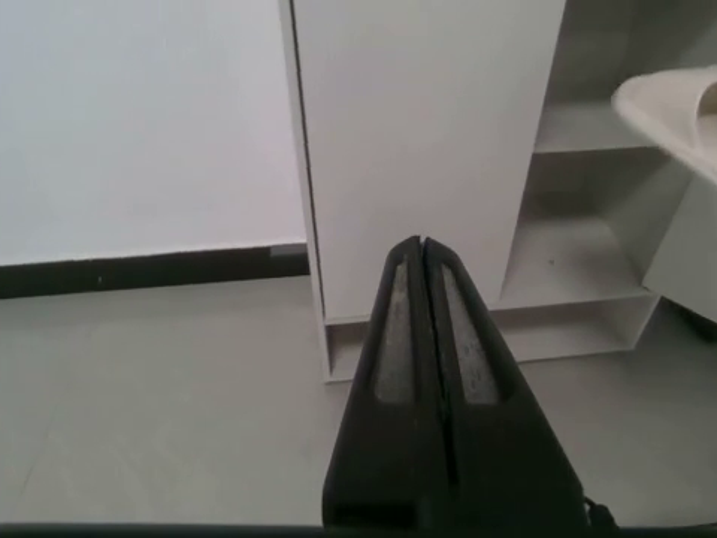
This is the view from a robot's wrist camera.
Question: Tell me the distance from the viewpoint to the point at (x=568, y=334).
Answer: It's roughly 77.3cm from the lens.

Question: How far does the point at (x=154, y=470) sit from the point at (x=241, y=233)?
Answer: About 37.9cm.

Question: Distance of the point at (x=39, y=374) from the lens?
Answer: Close to 74.1cm.

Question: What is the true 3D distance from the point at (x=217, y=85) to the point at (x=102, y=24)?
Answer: Roughly 15.0cm in a straight line.

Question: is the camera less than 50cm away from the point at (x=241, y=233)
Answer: No.

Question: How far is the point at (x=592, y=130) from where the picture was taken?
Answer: The point at (x=592, y=130) sits about 57.7cm away.

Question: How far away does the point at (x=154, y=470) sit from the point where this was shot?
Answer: Depth: 63.2cm.

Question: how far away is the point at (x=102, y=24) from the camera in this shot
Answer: Roughly 62.3cm from the viewpoint.

